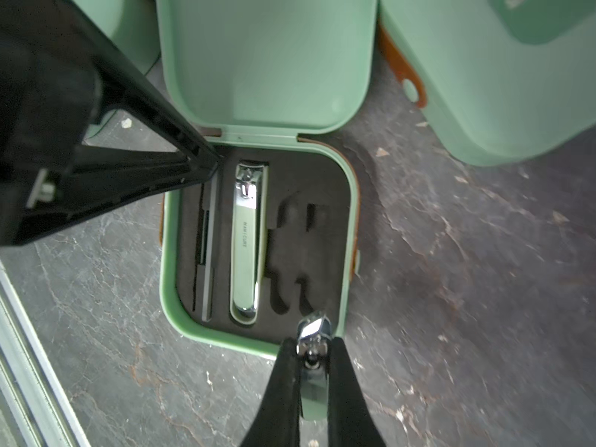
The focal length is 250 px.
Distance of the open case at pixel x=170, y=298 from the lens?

I'd say 15.6 cm.

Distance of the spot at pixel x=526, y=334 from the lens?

I'd say 12.1 cm.

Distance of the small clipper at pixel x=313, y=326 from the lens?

I'd say 9.2 cm.

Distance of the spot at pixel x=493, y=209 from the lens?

I'd say 12.2 cm.

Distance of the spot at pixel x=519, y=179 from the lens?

I'd say 11.8 cm.

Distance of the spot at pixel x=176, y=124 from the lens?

I'd say 10.5 cm.

